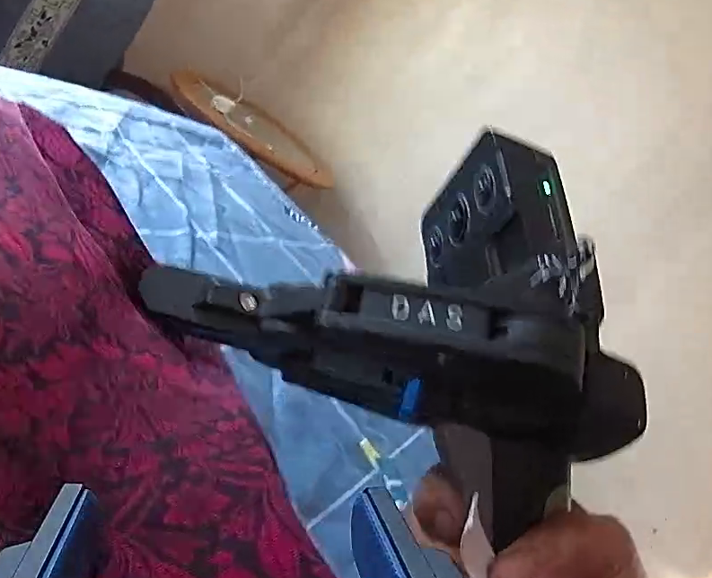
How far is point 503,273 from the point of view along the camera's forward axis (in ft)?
0.654

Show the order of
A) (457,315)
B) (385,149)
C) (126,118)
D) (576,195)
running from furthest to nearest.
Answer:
(385,149) > (576,195) > (126,118) > (457,315)

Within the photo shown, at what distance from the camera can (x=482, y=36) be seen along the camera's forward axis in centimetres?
164.0

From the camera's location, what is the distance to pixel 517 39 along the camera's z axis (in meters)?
1.593

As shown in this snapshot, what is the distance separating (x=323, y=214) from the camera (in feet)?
5.982

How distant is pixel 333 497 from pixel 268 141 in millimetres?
1231

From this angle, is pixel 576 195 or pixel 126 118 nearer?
pixel 126 118

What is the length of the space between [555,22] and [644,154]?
0.496 m

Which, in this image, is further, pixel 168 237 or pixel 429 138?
pixel 429 138

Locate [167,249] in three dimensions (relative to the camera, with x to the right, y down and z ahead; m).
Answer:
(-0.141, -0.032, 0.401)

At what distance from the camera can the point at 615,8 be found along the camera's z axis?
1461 mm

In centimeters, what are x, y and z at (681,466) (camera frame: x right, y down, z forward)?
(96.4, 45.3, 132.2)

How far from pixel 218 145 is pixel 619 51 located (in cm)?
137.1

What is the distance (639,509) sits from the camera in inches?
53.43

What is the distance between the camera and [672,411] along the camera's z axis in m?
1.351

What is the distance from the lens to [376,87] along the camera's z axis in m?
1.782

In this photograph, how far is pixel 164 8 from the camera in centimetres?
148.1

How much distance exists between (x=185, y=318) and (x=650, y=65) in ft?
5.683

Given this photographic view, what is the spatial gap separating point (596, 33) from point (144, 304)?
1765mm

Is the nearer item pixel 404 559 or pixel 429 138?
pixel 404 559

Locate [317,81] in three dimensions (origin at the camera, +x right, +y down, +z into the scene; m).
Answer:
(-0.108, -0.741, 1.876)

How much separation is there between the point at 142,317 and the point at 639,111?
165.6cm

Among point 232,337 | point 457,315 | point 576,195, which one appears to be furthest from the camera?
point 576,195
